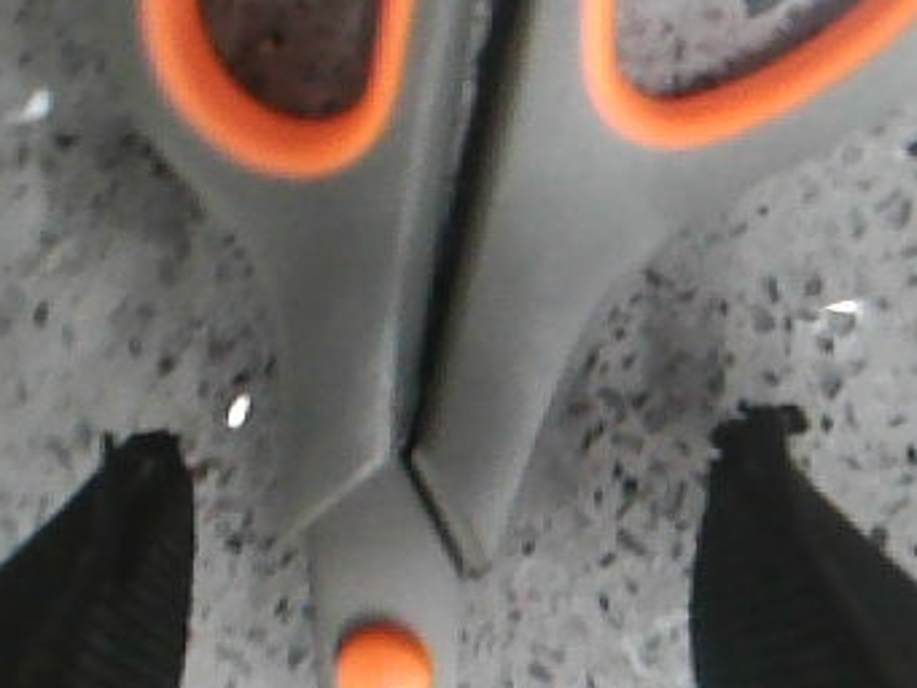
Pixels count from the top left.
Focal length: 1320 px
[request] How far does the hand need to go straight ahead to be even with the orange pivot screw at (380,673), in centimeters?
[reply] 1.4 cm
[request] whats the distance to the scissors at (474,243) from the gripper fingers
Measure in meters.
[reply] 0.027 m
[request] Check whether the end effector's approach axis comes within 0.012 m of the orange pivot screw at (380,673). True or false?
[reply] False
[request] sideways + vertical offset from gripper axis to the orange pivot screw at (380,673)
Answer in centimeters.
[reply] Left 0.7 cm and down 2.8 cm
